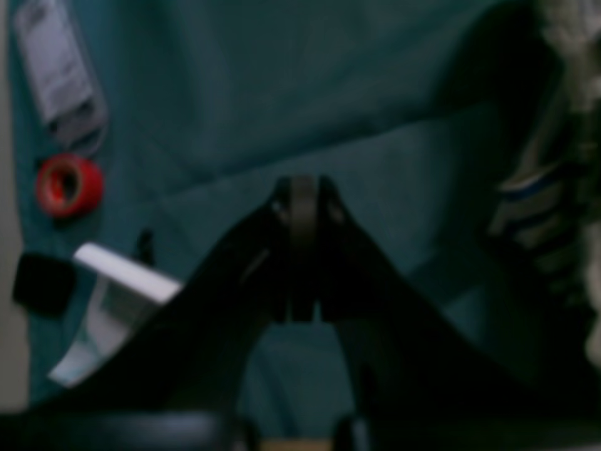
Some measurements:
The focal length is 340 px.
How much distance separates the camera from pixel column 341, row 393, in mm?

Roughly 205 mm from the viewpoint.

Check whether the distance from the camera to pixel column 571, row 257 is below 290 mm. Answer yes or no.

yes

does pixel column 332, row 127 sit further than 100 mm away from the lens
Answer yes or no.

yes

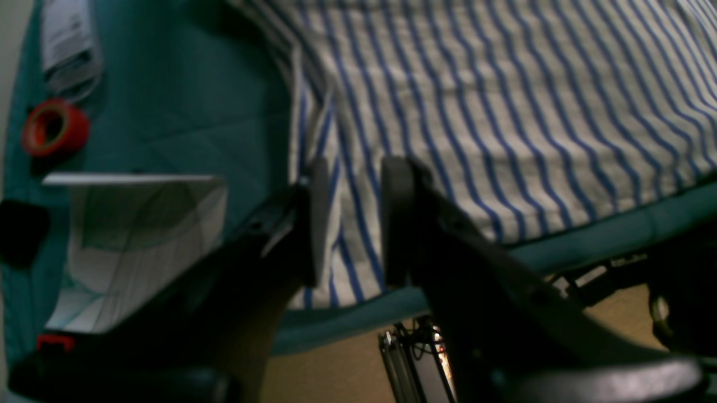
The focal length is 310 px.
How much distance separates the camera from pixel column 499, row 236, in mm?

Roughly 218 mm from the viewpoint.

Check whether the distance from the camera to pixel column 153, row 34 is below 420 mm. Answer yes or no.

yes

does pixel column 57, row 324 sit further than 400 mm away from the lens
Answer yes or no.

no

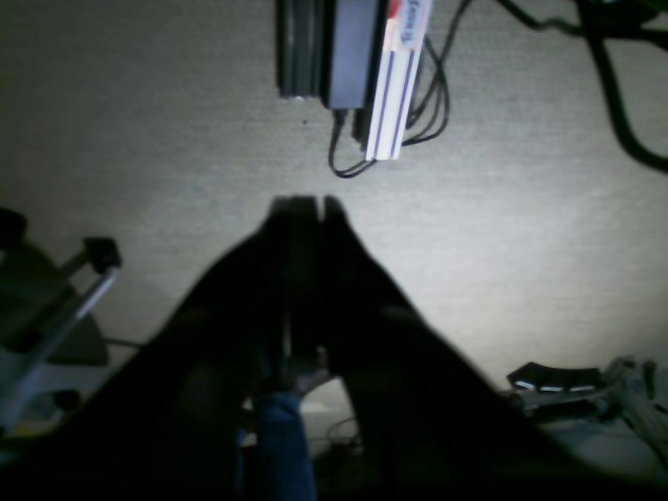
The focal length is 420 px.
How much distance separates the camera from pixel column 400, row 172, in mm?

Roughly 847 mm from the viewpoint.

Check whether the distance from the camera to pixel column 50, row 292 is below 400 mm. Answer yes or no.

no

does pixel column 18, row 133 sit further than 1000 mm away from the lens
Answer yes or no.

no

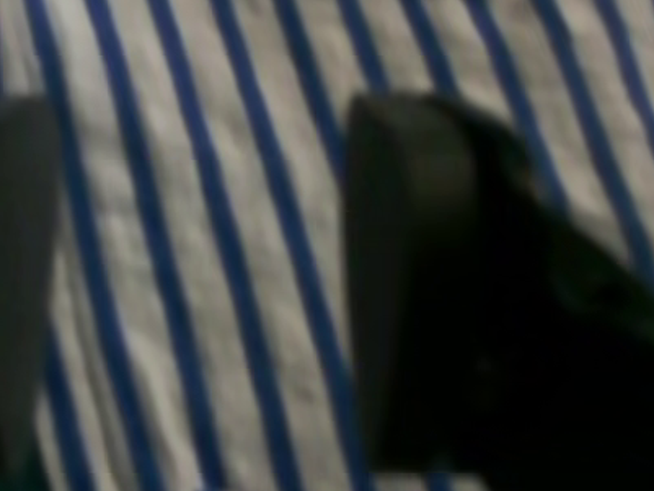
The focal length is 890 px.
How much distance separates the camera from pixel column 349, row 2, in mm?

Roughly 251 mm from the viewpoint.

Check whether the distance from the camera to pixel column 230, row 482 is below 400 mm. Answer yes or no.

yes

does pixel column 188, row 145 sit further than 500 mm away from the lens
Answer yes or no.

no

